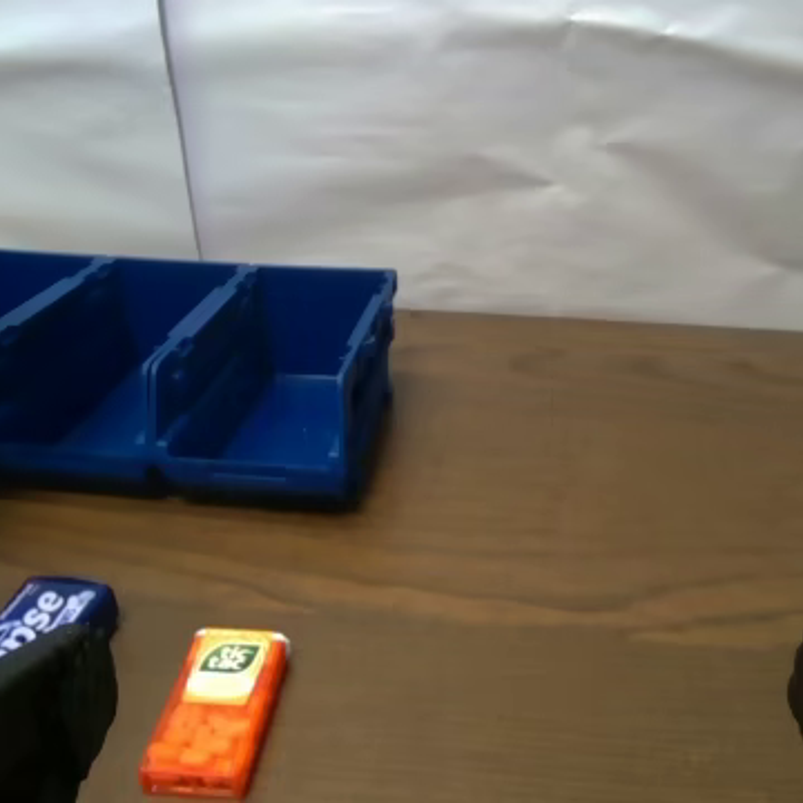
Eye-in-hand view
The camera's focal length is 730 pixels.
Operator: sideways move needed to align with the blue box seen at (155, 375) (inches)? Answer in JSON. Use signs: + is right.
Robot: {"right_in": -6}
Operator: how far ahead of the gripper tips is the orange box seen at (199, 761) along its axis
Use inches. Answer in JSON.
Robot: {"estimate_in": 3}
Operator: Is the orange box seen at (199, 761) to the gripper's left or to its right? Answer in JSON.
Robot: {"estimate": "left"}
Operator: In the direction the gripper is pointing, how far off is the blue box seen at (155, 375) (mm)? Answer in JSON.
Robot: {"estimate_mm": 237}
